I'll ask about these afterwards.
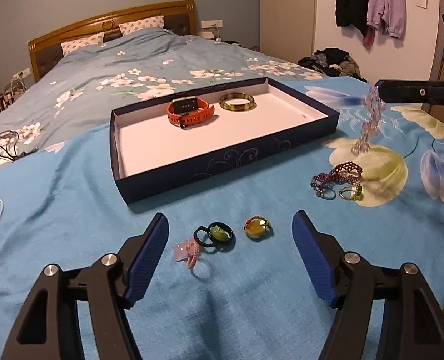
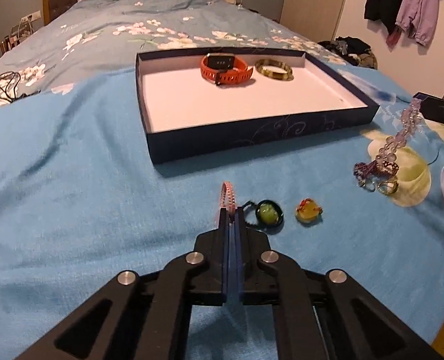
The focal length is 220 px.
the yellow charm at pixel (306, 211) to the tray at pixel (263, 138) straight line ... 8 cm
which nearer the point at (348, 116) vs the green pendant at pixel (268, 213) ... the green pendant at pixel (268, 213)
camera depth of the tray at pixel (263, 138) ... 20 cm
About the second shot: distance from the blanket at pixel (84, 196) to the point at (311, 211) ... 17 cm
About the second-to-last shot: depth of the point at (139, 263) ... 8 cm
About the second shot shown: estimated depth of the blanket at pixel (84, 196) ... 15 cm
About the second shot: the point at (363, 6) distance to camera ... 111 cm
